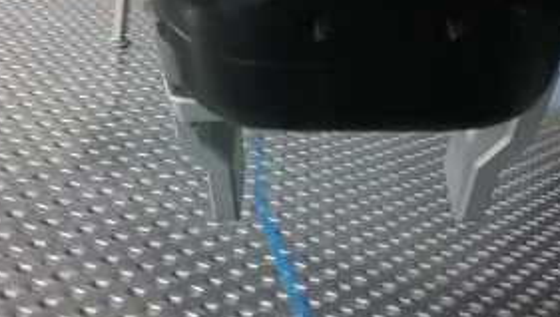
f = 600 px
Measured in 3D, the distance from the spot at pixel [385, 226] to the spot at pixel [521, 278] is 105 mm.
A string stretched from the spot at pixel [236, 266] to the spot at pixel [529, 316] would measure 202 mm.
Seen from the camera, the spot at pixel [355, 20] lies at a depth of 78 mm.
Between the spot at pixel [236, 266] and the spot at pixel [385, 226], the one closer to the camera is the spot at pixel [236, 266].
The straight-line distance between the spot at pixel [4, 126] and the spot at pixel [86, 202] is 98 mm.
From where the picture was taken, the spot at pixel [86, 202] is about 389 mm away.
